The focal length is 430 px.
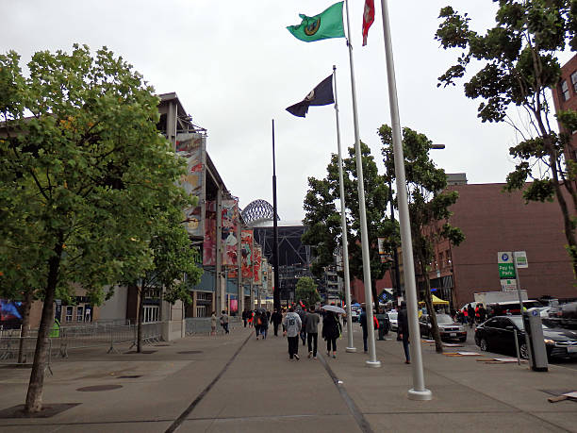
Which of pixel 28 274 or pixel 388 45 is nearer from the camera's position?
pixel 28 274

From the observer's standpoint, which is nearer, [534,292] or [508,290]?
[508,290]

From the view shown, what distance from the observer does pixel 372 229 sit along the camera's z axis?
90.6 ft

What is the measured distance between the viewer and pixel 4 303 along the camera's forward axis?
29.8 meters

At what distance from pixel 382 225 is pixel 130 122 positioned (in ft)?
71.4

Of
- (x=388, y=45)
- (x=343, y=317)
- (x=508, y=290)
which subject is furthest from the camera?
(x=343, y=317)

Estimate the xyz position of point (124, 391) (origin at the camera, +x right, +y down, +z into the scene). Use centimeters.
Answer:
(-363, 387, 945)

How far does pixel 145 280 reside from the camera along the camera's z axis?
19.5 m

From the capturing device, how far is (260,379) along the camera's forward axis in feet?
34.2

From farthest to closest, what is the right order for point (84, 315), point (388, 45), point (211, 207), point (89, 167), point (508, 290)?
point (211, 207)
point (84, 315)
point (508, 290)
point (388, 45)
point (89, 167)

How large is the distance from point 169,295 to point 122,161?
1387cm

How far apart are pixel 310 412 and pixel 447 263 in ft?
170

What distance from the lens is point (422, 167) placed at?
17.3 m

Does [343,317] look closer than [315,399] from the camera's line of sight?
No

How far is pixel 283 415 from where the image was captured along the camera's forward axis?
21.9 ft

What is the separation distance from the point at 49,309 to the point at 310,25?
1116 cm

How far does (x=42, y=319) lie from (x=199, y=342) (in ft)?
56.8

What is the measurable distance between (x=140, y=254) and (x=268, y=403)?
3.74 m

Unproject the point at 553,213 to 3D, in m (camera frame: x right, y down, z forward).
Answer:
(32.99, -0.35, 52.94)

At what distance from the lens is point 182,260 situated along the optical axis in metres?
19.6

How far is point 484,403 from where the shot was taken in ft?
23.8

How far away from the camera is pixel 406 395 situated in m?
7.94

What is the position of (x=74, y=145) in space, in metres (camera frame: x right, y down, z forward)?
(-3.60, -1.19, 7.15)
